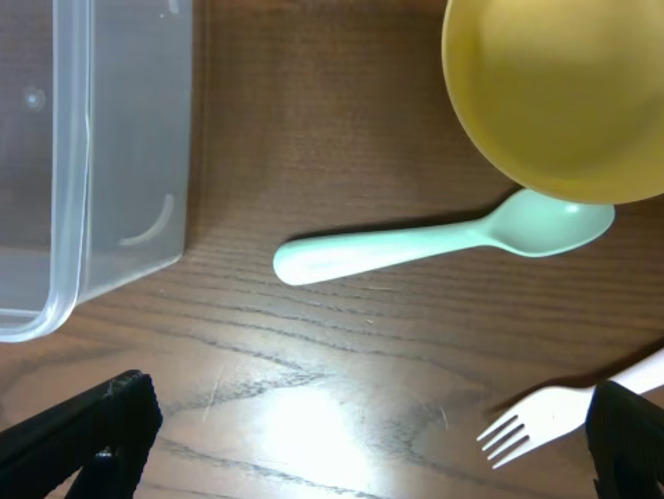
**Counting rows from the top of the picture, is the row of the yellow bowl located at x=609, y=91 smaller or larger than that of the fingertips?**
The row number is smaller for the yellow bowl located at x=609, y=91.

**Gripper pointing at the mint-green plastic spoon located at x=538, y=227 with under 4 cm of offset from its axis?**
no

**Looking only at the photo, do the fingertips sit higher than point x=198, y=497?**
Yes.

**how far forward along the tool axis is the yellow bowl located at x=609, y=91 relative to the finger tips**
About 14.5 cm.

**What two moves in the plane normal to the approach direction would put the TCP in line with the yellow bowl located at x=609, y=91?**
11.0 cm right and 5.2 cm up to line up with the yellow bowl located at x=609, y=91.

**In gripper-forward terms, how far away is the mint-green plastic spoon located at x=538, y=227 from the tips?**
Estimated 12.2 cm.

